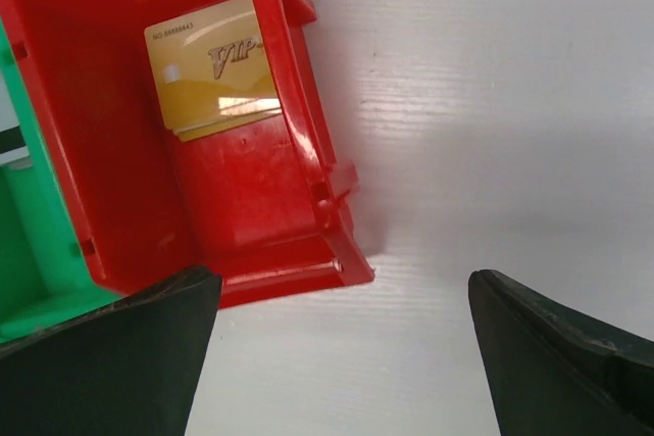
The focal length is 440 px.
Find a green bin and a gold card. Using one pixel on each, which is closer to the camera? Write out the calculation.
Green bin: pixel (5, 280), depth ≈ 27.4 cm
Gold card: pixel (207, 52), depth ≈ 23.8 cm
Compare the depths: 23.8 < 27.4
Closer to the camera: gold card
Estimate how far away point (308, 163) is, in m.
0.182
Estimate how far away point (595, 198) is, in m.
0.231
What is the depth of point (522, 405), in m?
0.104
